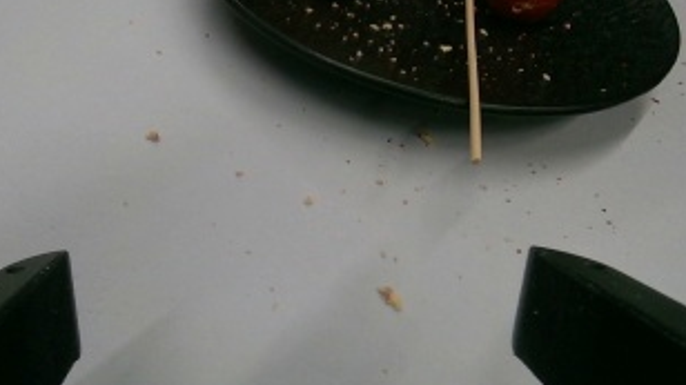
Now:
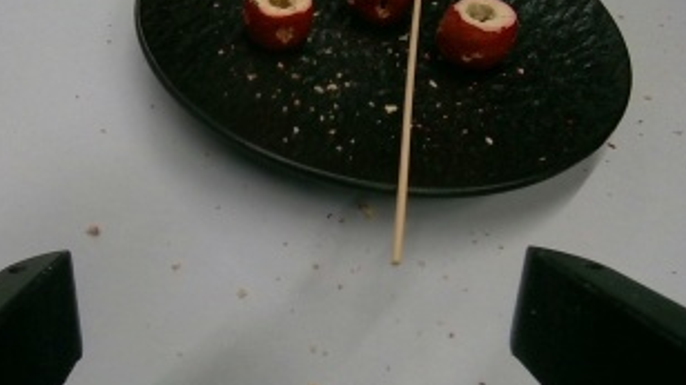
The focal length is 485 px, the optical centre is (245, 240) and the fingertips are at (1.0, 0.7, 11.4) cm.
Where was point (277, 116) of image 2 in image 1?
[338, 43]
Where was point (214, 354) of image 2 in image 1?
[284, 254]
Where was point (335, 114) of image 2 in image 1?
[393, 48]
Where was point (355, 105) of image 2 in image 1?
[411, 43]
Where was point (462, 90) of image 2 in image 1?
[511, 39]
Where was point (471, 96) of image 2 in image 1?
[521, 44]
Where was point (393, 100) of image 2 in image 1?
[448, 42]
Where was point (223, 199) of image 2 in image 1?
[283, 118]
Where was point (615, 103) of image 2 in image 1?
[667, 50]
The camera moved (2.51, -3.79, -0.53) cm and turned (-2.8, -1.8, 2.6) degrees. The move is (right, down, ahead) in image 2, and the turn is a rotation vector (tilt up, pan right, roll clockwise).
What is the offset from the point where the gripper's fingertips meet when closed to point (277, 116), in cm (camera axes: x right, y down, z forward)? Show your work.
Same point in image 1: (338, 43)
Lens distortion: small
Corrected for the turn = (338, 43) rotated by (2.8, 1.8, -2.6) degrees = (346, 9)
Parallax in y = 9 - 116 = -107 px
Pixels from centre = 9 - 240 = -231 px
Depth = (focal length * move down - pixels from centre * move ahead) / parallax = (485 * (-3.79) - (-231) * (-0.53)) / (-107) = (-1838.15 - 122.43) / (-107) = -1960.58 / (-107) = 18.3 cm
Right of the camera = (x - centre x) * depth / focal length = (277 - 245) * 18.3 / 485 = 1.2 cm
Down from the camera = (y - centre y) * depth / focal length = (116 - 240) * 18.3 / 485 = -4.7 cm
From the fingertips = (right, down, depth) - fingertips = (1.2, -4.7, 18.3) - (1.0, 0.7, 11.4) = (0.2, -5.4, 6.9) cm
Is that point where the fingertips would close? no
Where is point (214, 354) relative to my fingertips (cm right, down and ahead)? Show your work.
Same point in image 1: (284, 254)
Lens distortion: small
Corrected for the turn = (284, 254) rotated by (2.8, 1.8, -2.6) degrees = (299, 228)
Parallax in y = 228 - 354 = -126 px
Pixels from centre = 228 - 240 = -12 px
Depth = (focal length * move down - pixels from centre * move ahead) / parallax = (485 * (-3.79) - (-12) * (-0.53)) / (-126) = (-1838.15 - 6.36) / (-126) = -1844.51 / (-126) = 14.6 cm
Right of the camera = (x - centre x) * depth / focal length = (214 - 245) * 14.6 / 485 = -0.9 cm
Down from the camera = (y - centre y) * depth / focal length = (354 - 240) * 14.6 / 485 = 3.4 cm
From the fingertips = (right, down, depth) - fingertips = (-0.9, 3.4, 14.6) - (1.0, 0.7, 11.4) = (-1.9, 2.7, 3.2) cm
Is that point where the fingertips would close? no
